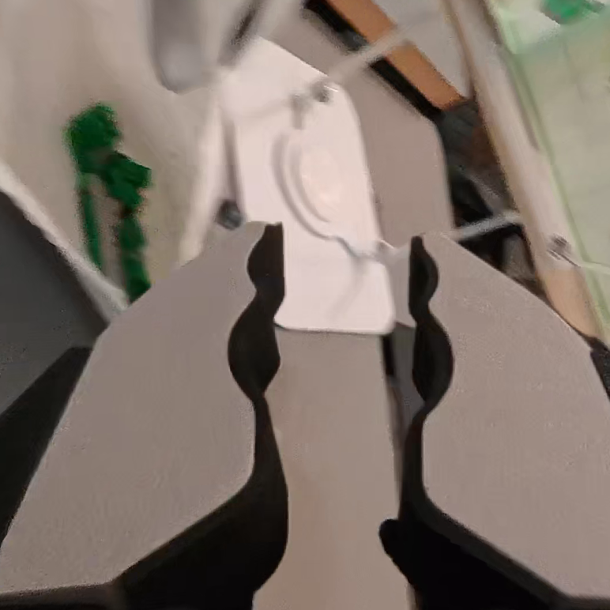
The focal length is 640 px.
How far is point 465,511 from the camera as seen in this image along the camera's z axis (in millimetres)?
70

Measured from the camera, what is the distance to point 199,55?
0.570 feet

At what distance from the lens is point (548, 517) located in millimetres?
69

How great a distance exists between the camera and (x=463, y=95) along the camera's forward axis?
68.8 centimetres

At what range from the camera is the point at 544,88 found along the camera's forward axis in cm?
35.7

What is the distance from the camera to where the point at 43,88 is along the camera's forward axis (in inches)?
7.07
